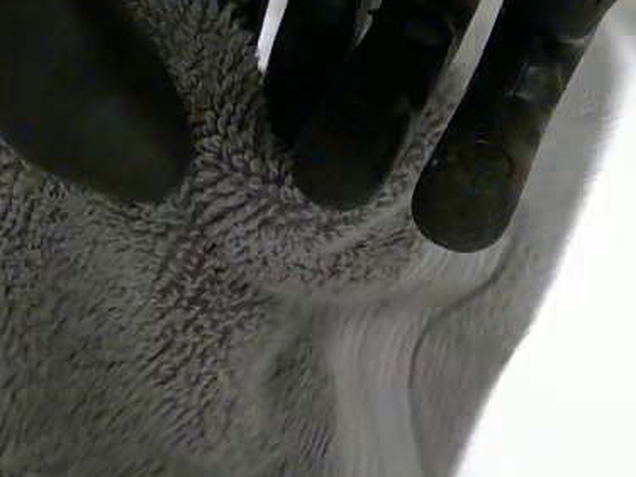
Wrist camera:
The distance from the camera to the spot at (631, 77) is 59.0 centimeters.
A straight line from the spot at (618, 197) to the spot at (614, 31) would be 19.3 centimeters long.
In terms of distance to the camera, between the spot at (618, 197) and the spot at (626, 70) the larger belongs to the spot at (626, 70).
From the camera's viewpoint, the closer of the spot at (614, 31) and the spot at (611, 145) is the spot at (611, 145).
